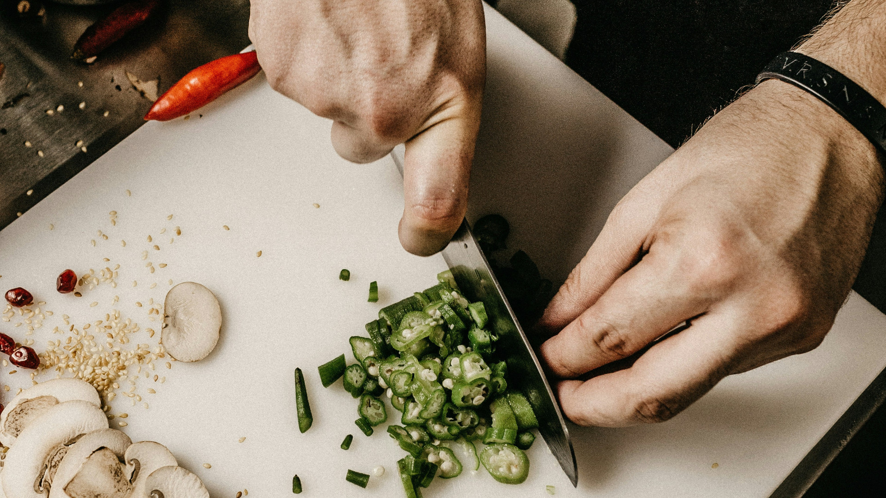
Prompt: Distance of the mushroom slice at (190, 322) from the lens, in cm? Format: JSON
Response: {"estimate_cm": 29.7}

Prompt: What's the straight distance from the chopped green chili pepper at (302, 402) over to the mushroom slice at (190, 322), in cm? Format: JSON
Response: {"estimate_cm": 6.4}

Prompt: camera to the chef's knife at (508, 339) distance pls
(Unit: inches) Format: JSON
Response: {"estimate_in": 10.8}

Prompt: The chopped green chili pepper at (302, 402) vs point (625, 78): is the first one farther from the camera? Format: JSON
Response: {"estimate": false}

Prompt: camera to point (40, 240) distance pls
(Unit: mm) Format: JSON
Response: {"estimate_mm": 316}

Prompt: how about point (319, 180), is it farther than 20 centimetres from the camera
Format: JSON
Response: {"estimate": true}

